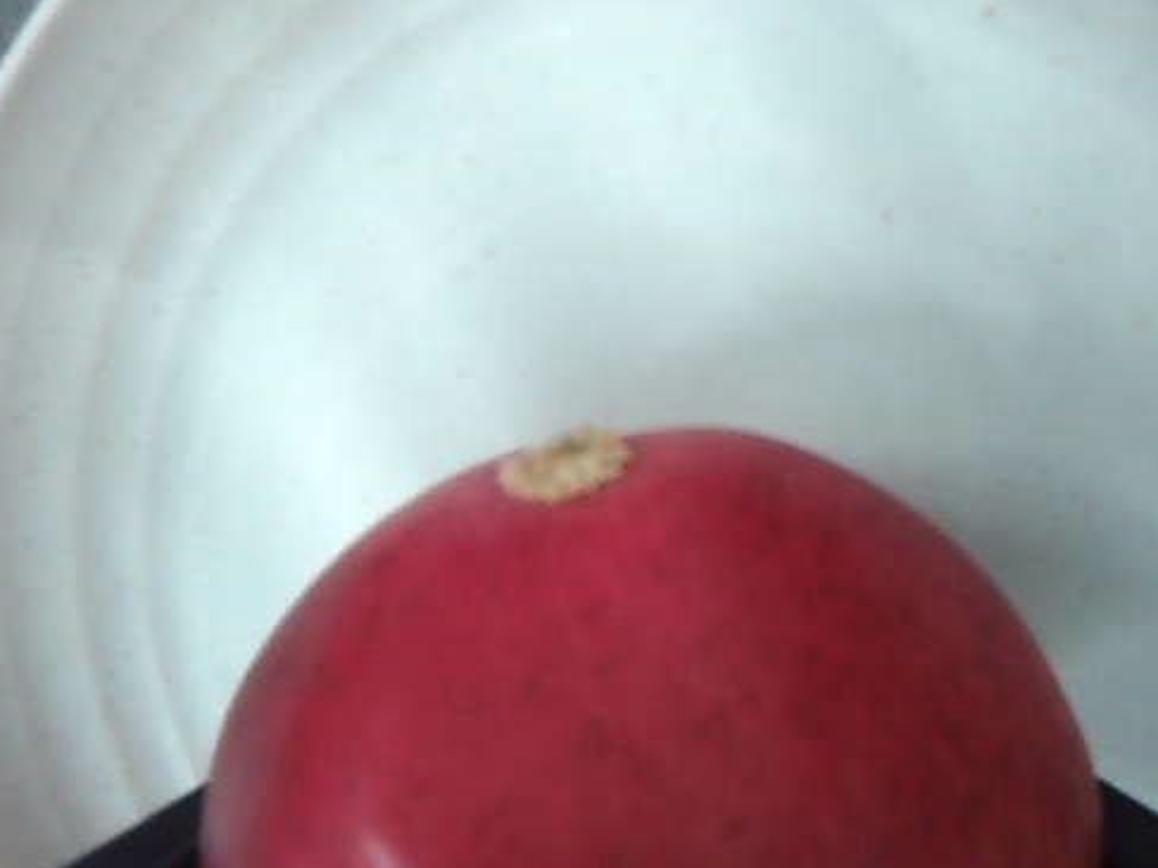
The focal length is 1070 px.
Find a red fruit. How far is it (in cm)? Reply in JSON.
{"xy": [666, 771], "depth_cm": 6.6}
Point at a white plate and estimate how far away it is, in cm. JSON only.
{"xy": [319, 224], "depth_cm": 13.3}
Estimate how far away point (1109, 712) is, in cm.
12.6
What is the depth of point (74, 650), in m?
0.143
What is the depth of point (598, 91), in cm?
12.5
